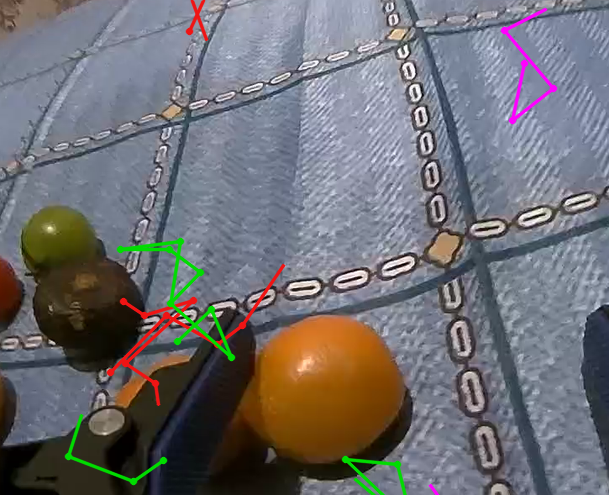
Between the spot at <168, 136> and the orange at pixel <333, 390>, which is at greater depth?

spot at <168, 136>

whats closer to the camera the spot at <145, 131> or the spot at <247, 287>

spot at <247, 287>

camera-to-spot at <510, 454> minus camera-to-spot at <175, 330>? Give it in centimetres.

-6.6

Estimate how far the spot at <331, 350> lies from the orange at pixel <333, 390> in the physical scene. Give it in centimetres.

1.0

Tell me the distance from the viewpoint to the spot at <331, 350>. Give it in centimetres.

12.3

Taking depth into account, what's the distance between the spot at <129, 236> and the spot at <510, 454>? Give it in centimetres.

17.5

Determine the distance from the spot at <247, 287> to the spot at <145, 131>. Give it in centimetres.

13.3

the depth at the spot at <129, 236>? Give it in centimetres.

22.1

